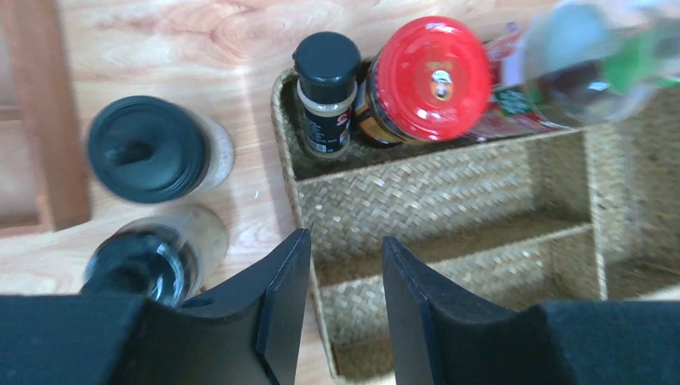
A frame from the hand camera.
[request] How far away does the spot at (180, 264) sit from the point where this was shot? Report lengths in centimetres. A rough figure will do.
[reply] Roughly 20 cm.
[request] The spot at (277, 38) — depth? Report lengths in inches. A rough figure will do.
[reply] It's 12 in away.
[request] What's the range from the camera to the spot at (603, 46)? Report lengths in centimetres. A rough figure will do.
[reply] Around 15 cm.
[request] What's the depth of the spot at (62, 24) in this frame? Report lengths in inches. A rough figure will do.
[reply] About 11 in from the camera.
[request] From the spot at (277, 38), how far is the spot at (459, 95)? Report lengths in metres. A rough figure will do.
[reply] Straight line: 0.19 m.
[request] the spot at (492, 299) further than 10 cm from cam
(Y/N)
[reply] Y
